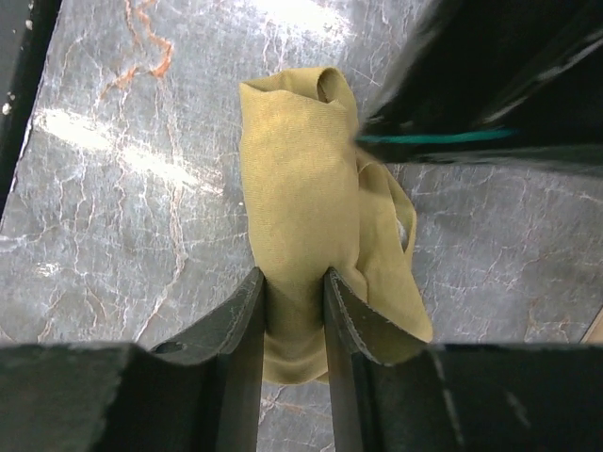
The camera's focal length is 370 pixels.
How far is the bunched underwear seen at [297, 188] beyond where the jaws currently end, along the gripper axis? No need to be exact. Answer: 1 centimetre
